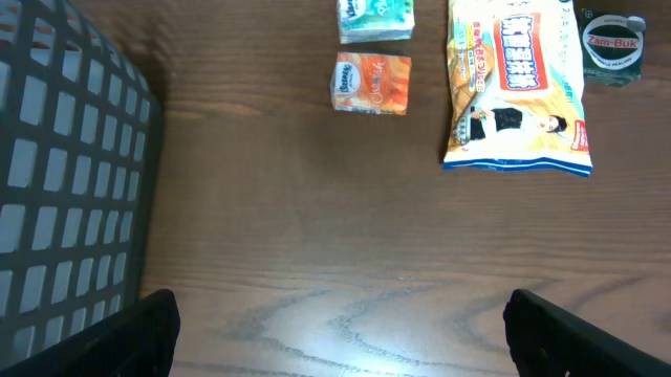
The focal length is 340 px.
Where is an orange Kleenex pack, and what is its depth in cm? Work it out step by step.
Pixel: (371, 74)
Edge pixels: (332, 80), (408, 86)
Apparent span = √((408 - 332)² + (86 - 80)²) = 76 px
Real span ≈ 7.3 cm
Distance = focal length × real span / apparent span = 340 × 7.3 / 76 = 32.7 cm
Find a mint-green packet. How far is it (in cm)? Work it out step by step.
Pixel: (373, 20)
Edge pixels: (339, 21), (413, 21)
Apparent span = 413 - 339 = 74 px
Real span ≈ 7.2 cm
Distance = focal length × real span / apparent span = 340 × 7.2 / 74 = 33.1 cm
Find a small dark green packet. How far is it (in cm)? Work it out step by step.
Pixel: (611, 31)
Edge pixels: (582, 46), (642, 51)
Apparent span = √((642 - 582)² + (51 - 46)²) = 60 px
Real span ≈ 5.4 cm
Distance = focal length × real span / apparent span = 340 × 5.4 / 60 = 30.6 cm
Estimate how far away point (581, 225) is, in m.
0.327
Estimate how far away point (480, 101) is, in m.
0.308
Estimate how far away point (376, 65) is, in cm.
32.6
